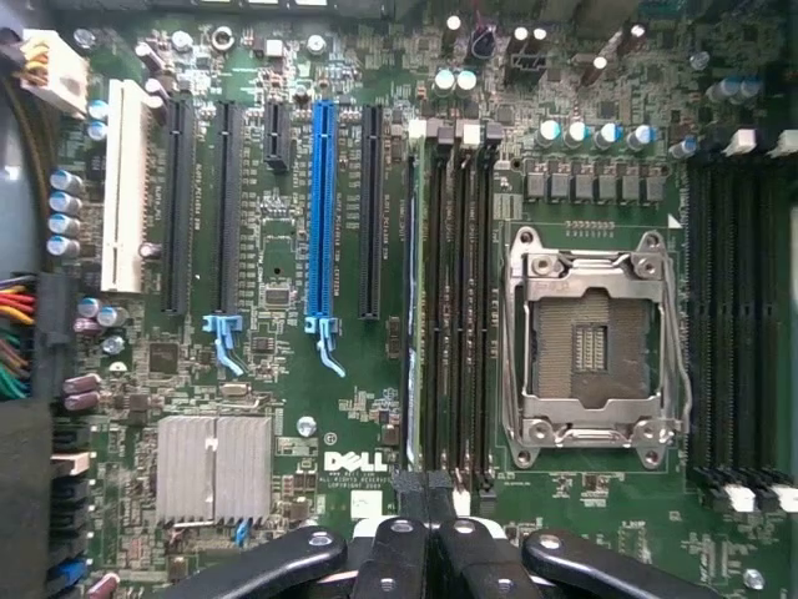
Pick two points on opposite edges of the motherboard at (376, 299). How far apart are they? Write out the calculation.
True size: about 31.0 cm
Edges: (76, 299), (788, 299)
Apparent size = 788 - 76 = 712 px
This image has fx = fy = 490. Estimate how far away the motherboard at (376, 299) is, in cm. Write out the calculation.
Distance from the camera = focal length * true size / apparent size = 490 * 31.0 / 712 = 21.3 cm
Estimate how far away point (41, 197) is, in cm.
20.4
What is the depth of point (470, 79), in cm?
20.7
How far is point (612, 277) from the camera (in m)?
0.207
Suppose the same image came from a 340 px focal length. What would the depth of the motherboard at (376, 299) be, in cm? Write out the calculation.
Distance from the camera = focal length * true size / apparent size = 340 * 31.0 / 712 = 14.8 cm
